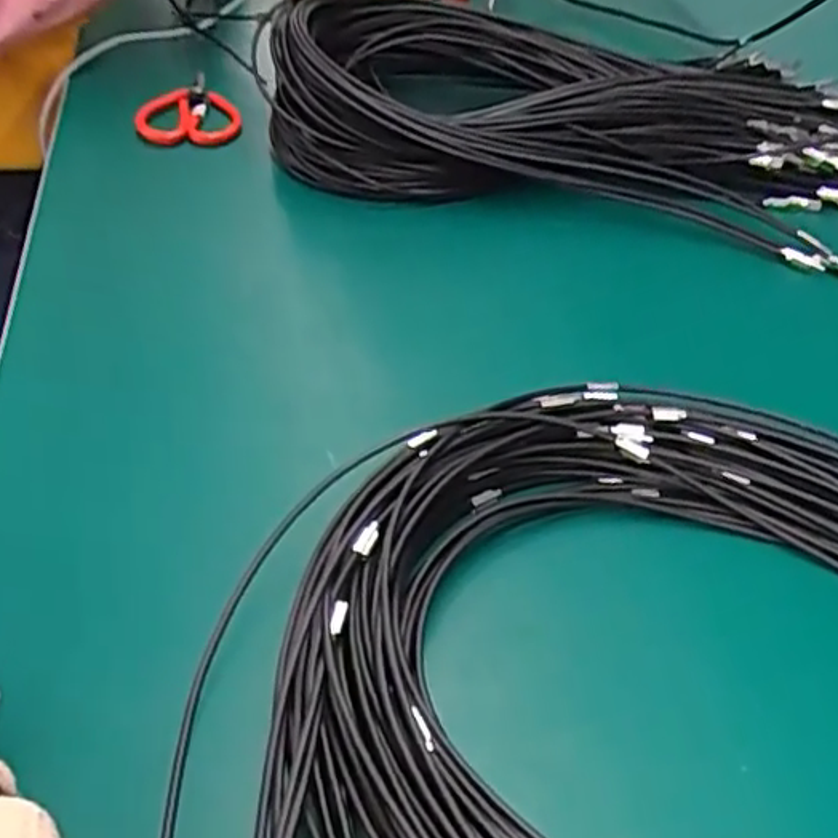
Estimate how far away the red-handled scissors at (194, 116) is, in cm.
75.3
